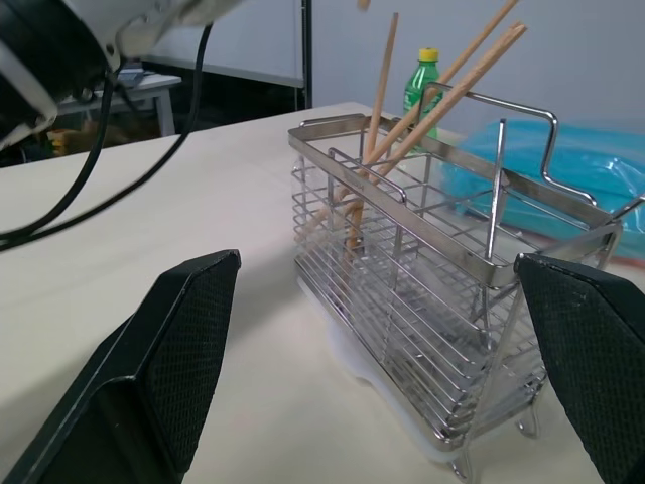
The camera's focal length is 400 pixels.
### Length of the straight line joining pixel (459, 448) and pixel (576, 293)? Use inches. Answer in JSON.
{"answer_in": 7.3}

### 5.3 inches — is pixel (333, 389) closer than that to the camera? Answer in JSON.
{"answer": false}

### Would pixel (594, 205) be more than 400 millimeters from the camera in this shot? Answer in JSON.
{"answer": false}

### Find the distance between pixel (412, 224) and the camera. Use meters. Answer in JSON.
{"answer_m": 0.182}

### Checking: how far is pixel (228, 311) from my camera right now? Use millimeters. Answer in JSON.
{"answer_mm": 92}

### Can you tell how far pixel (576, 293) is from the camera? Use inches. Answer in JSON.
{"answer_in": 3.0}

